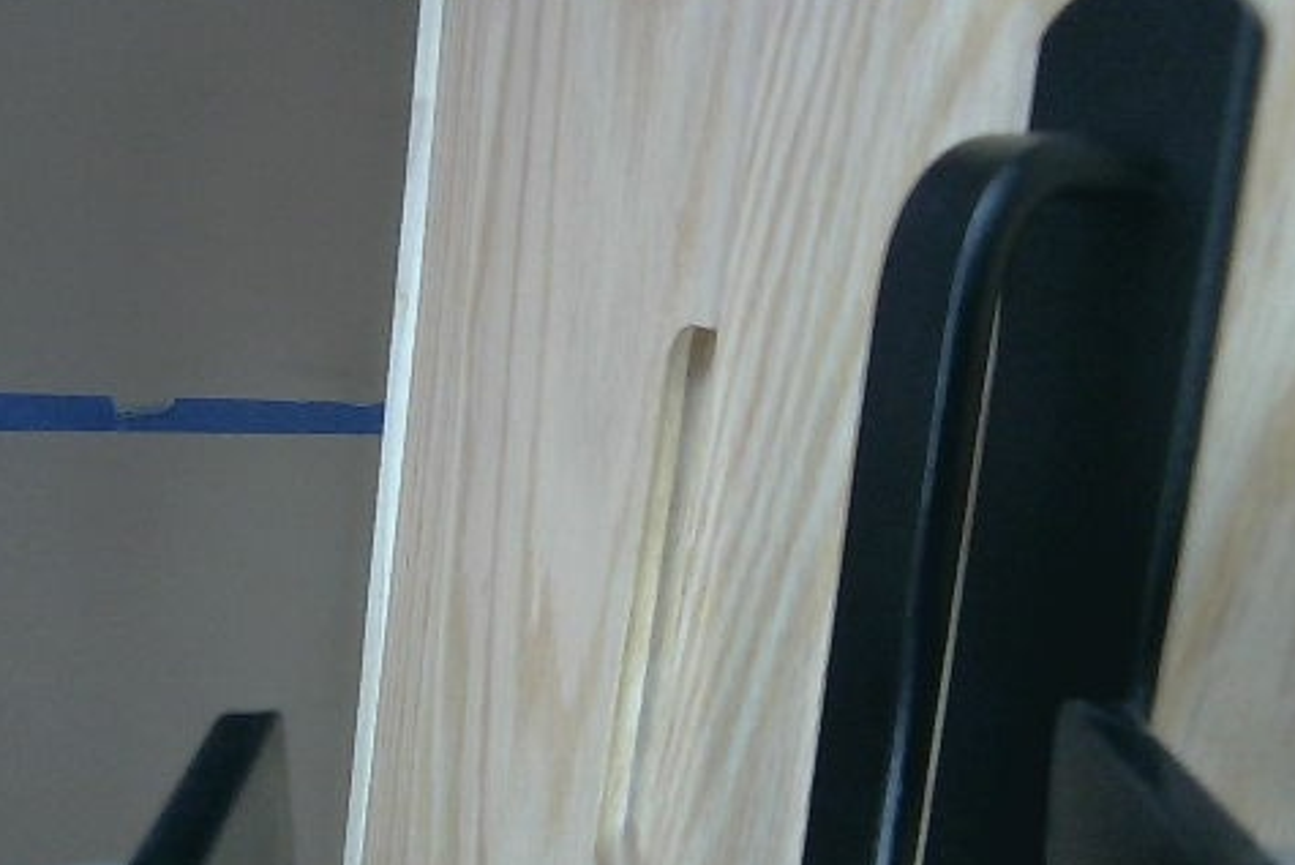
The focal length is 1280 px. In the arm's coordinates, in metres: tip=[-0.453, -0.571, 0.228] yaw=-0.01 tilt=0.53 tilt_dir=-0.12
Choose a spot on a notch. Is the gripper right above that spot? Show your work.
Notch: pixel (650, 604)
Spot straight below the gripper: (219, 400)
Offset right in the image ≈ 0.044 m
Offset up in the image ≈ -0.017 m
Image right, in the arm's axes = (cos(yaw), sin(yaw)) = (cos(-0.01), sin(-0.01)) = (1.000, -0.010)
Image up, in the arm's axes = (-sin(yaw), cos(yaw)) = (0.010, 1.000)
Move = offset right × image right + offset up × image up = 0.044 × (1.000, -0.010) + (-0.017) × (0.010, 1.000) = (0.044, -0.017) m
Goal = tip + move = (-0.453, -0.571) + (0.044, -0.017) = (-0.409, -0.588) m
Distance to move = √(0.044² + (-0.017)²) = 0.047 m
Lined up (within 0.02 m)? 0.047 ≥ 0.02, so no
